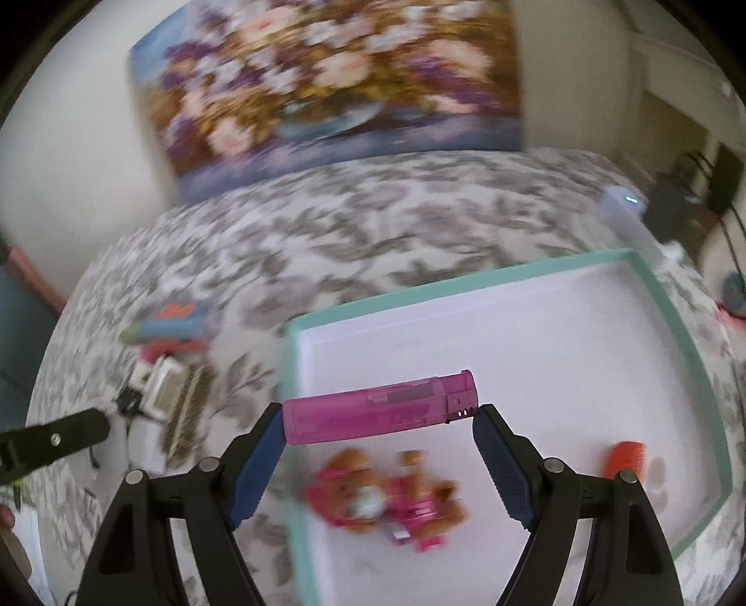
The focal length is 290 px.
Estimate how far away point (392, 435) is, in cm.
16.2
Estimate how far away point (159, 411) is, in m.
0.18
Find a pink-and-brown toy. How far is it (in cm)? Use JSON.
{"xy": [386, 503], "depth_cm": 11.7}
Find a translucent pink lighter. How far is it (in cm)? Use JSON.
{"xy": [373, 410], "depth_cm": 10.6}
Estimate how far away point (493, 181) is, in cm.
28.6
